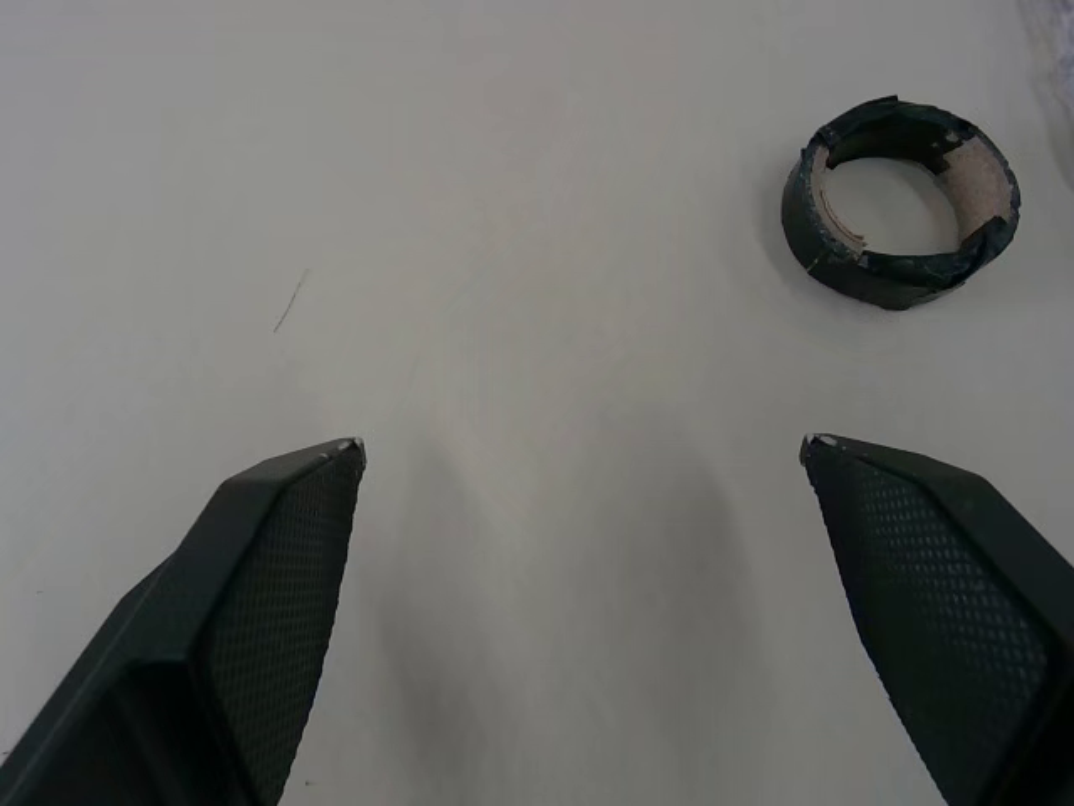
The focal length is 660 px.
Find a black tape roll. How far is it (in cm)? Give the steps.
Position in the image: (890, 126)
Endpoints: (809, 271), (982, 133)
Apparent size = √((982 - 809)² + (271 - 133)²) = 221 px
True size ≈ 4.3 cm
Distance = focal length × true size / apparent size = 660 × 4.3 / 221 = 12.8 cm
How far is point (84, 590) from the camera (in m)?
0.122
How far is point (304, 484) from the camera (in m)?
0.079
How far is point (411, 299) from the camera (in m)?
0.138
